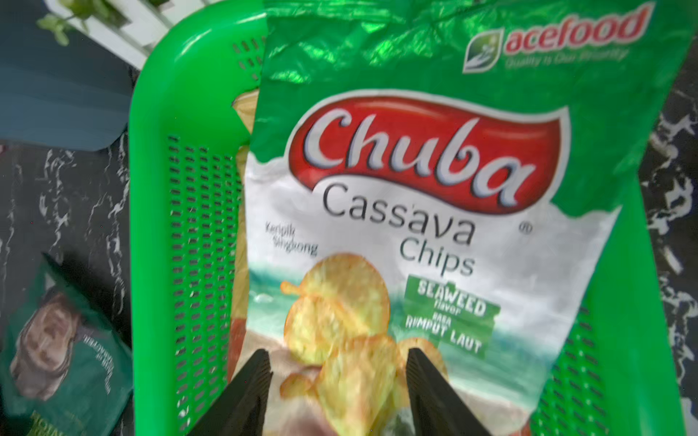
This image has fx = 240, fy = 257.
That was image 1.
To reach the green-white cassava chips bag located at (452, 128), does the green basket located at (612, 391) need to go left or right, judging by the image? left
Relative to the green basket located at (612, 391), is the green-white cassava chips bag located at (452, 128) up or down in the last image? up
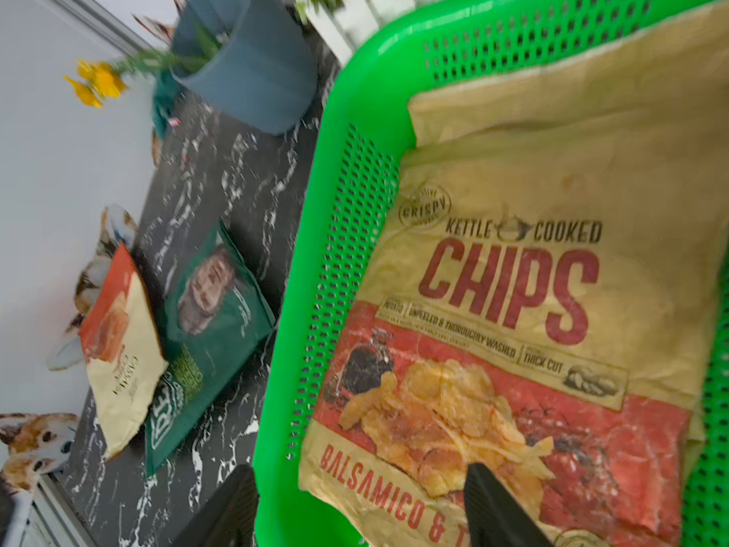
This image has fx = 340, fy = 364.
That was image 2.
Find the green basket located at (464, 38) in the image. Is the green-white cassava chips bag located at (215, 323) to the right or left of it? left
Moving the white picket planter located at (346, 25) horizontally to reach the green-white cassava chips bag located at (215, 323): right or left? left
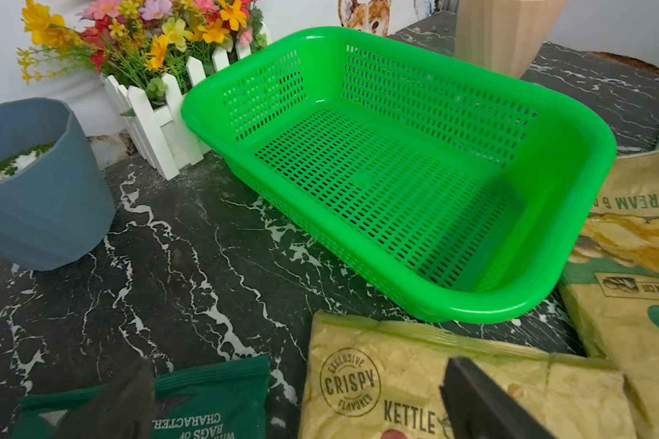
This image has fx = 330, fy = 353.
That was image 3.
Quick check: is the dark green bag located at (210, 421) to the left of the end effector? yes
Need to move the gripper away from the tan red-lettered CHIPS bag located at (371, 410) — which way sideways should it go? left
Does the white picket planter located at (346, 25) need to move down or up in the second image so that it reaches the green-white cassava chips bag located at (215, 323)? down
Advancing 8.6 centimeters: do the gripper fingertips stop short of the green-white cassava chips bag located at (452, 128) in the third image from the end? no
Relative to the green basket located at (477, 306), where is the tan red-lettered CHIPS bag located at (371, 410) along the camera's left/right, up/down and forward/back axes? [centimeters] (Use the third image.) left: 5.4 centimeters; down: 8.2 centimeters; forward: 3.8 centimeters
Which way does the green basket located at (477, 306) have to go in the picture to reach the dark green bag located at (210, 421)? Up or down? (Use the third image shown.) down
